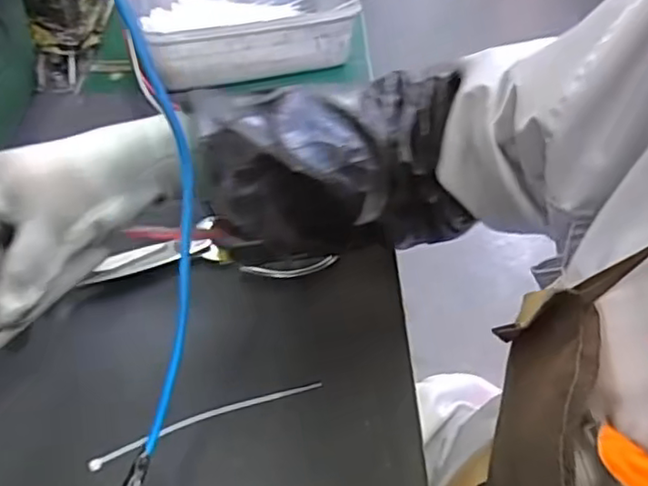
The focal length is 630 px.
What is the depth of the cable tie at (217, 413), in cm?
40.0
